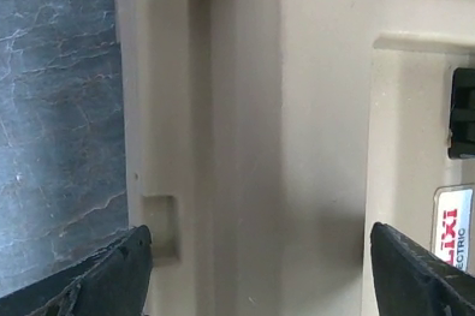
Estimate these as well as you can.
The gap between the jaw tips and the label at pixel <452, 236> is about 9 centimeters.
